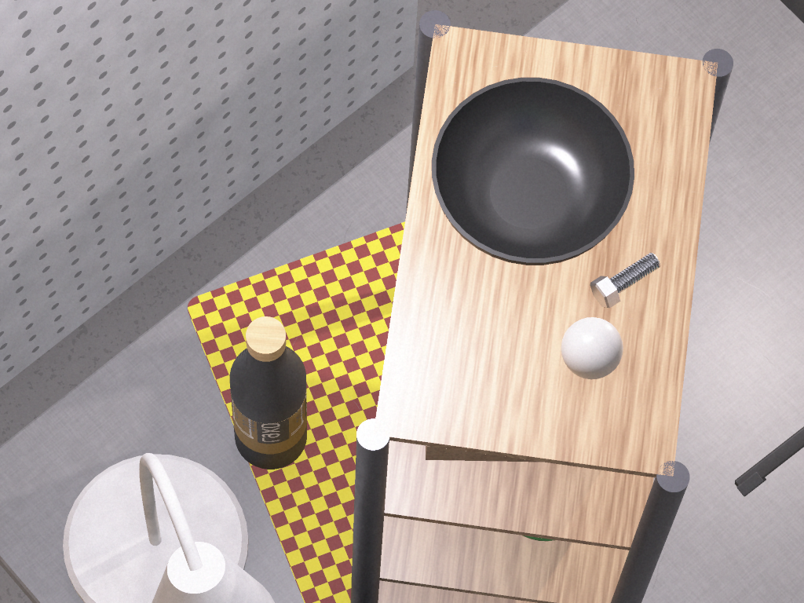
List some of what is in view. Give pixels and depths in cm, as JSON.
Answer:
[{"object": "bottle", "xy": [268, 397], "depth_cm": 216.8}, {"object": "ball", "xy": [592, 348], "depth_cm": 178.5}]

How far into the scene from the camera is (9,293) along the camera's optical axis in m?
3.063

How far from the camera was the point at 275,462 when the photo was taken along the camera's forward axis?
2.296 metres

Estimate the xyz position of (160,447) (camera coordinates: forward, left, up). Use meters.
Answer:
(2.316, 0.199, -0.121)

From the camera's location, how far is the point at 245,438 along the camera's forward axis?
7.411 feet

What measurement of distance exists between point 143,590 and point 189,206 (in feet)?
3.463

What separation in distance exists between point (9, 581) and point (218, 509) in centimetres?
95.6

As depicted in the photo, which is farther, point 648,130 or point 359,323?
point 359,323

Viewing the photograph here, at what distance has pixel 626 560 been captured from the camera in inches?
77.58

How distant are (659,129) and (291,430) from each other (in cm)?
49.0

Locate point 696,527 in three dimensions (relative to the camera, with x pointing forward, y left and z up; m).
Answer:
(2.303, -0.242, -0.185)

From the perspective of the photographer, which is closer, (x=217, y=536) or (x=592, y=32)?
(x=217, y=536)

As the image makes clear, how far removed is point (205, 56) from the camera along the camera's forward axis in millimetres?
2952

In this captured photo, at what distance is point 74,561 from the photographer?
2.259 meters

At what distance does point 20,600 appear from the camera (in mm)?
3168

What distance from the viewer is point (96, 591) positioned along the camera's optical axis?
7.385 ft

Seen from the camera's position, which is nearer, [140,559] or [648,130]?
[648,130]

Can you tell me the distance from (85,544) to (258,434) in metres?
0.171
